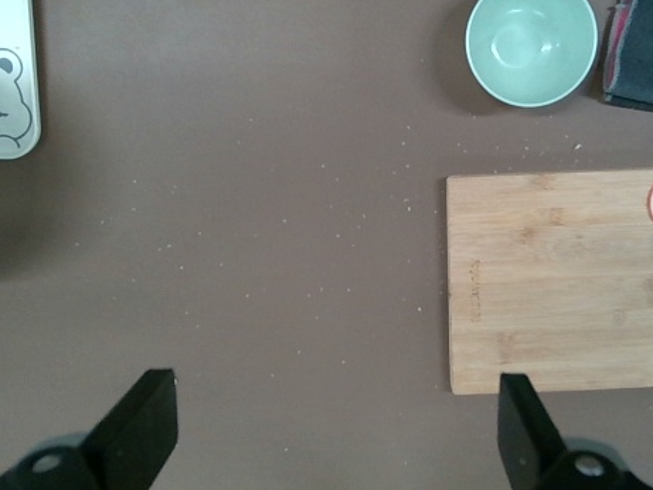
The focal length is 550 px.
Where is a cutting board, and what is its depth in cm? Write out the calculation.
Pixel: (560, 285)
Endpoints: (606, 172), (613, 388)
Span in pixels = √((613 - 606)² + (388 - 172)²) = 216 px
Real span ≈ 23.7 cm
Depth = focal length · real span / span in pixels = 550 · 23.7 / 216 = 60.3 cm
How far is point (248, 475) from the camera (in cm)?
62.5
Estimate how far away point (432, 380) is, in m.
0.605
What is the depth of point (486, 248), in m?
0.567
